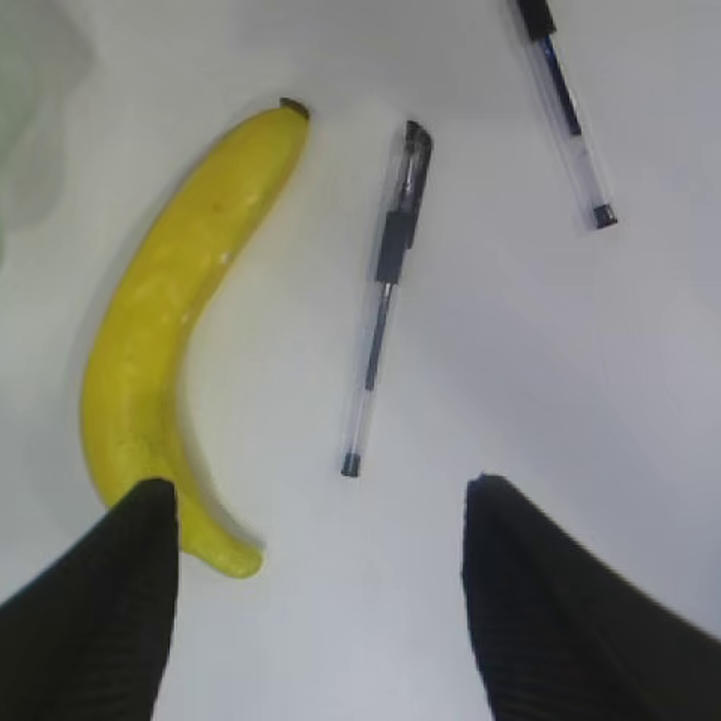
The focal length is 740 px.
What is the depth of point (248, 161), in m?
0.295
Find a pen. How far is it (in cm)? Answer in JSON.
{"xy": [416, 153], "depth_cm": 31.1}
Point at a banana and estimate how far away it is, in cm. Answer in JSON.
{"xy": [187, 254], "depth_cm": 29.3}
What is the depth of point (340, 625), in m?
0.318
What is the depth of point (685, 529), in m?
0.302
